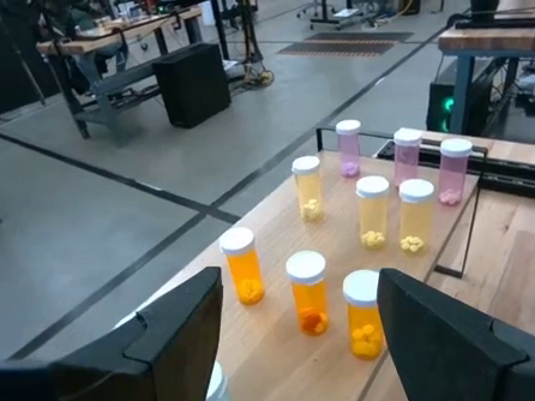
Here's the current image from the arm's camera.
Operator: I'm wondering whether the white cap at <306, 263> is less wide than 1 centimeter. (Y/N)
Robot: N
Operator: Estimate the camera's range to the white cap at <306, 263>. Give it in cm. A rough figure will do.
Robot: roughly 26 centimeters
